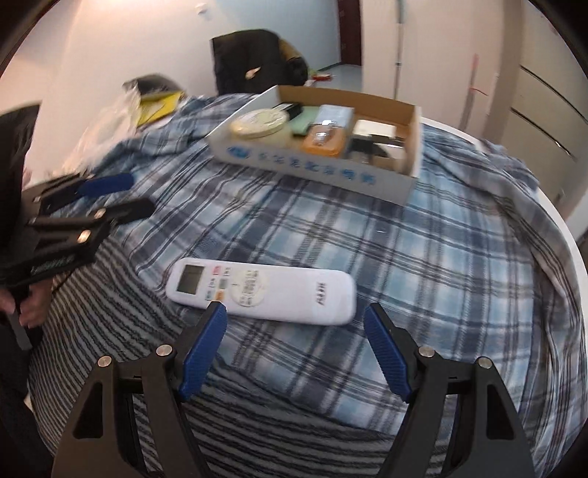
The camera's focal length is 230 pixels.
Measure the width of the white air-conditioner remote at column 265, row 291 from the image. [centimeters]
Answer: Roughly 3.9 cm.
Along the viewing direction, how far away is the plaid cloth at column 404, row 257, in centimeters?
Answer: Roughly 17.1 cm.
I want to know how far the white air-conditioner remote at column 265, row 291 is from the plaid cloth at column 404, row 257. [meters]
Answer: Roughly 0.115 m.
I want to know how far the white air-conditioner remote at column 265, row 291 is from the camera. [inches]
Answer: Roughly 5.9 in.
